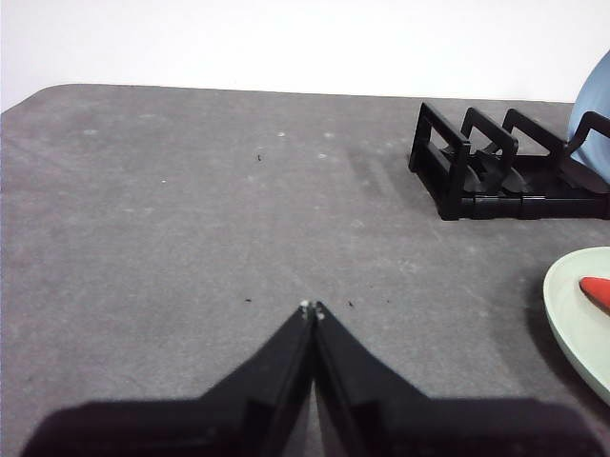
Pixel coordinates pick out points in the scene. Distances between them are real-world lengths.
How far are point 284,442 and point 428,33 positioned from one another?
775 mm

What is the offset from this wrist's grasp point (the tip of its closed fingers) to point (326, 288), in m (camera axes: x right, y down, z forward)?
(0.011, 0.017, 0.190)

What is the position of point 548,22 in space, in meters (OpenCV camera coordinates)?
(0.404, -0.354, 0.741)

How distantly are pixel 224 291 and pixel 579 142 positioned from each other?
437 millimetres

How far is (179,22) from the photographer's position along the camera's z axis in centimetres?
68.4

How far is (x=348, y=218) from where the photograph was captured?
1.340 feet

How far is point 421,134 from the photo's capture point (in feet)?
1.603

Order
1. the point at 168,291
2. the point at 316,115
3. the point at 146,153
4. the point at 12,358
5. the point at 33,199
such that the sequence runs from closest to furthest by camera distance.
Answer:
the point at 12,358
the point at 168,291
the point at 33,199
the point at 146,153
the point at 316,115

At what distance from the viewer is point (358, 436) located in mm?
68

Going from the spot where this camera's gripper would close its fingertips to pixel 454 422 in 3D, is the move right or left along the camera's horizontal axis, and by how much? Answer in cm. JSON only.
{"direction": "right", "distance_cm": 1.7}

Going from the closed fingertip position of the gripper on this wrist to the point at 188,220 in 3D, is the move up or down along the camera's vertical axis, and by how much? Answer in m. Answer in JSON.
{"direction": "up", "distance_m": 0.035}

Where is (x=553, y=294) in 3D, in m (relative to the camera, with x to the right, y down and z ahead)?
(0.168, 0.046, 0.303)

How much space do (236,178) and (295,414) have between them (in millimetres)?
384

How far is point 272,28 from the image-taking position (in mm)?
702

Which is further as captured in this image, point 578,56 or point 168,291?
point 578,56

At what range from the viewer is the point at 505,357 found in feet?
0.913

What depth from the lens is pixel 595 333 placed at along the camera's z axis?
29.8 cm

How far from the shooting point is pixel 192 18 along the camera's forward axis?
0.683m

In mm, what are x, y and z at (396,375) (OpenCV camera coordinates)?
(17, 30, 88)

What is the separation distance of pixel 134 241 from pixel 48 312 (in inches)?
3.50

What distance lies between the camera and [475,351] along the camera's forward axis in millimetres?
281

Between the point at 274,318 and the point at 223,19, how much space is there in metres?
0.569

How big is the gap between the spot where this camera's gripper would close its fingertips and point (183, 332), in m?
0.171

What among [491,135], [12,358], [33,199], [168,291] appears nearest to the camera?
[12,358]

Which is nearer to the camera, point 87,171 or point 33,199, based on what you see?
point 33,199

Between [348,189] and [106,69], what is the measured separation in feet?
1.637

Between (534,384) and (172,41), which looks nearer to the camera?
(534,384)
